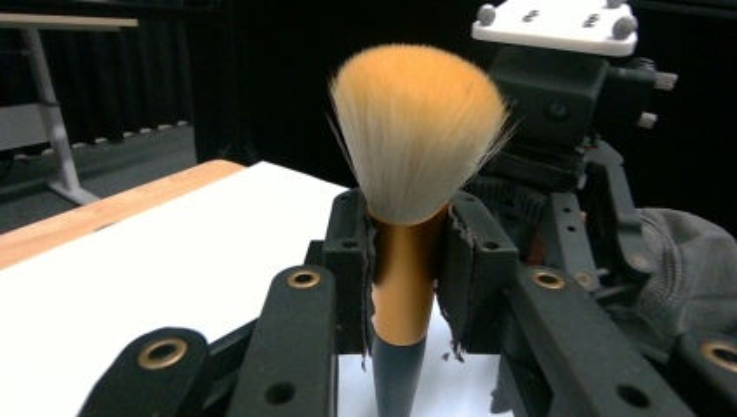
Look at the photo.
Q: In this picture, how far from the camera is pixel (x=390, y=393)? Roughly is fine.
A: 15 cm.
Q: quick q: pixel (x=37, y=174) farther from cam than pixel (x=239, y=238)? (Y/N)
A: Y.
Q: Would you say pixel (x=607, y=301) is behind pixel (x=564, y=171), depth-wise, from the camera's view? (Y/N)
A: N.
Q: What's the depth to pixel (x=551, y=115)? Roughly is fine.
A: 16 cm.
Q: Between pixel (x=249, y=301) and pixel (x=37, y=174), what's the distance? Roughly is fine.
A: 193 cm.
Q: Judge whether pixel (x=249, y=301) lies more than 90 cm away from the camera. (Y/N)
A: N.
